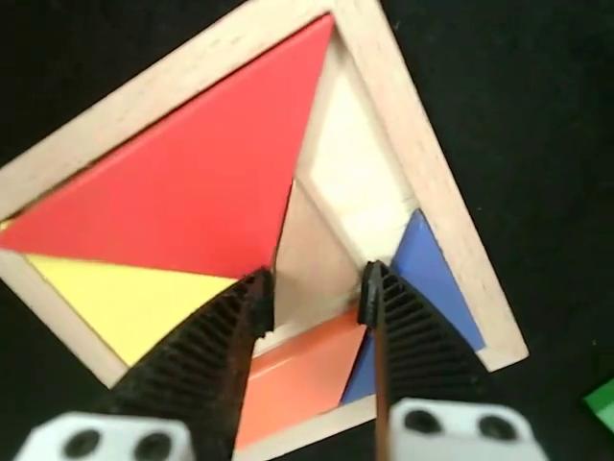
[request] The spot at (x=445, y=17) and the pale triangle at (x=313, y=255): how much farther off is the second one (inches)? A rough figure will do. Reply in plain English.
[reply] I'd say 1 in.
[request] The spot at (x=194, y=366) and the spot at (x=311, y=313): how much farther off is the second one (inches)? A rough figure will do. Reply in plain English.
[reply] I'd say 2 in.
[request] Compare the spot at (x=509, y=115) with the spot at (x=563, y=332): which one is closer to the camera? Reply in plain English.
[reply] The spot at (x=509, y=115) is the nearer one.
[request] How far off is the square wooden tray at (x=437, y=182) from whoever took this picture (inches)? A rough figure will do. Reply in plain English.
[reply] It's roughly 5 in from the lens.
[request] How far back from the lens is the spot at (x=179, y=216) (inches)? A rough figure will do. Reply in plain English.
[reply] About 5 in from the camera.
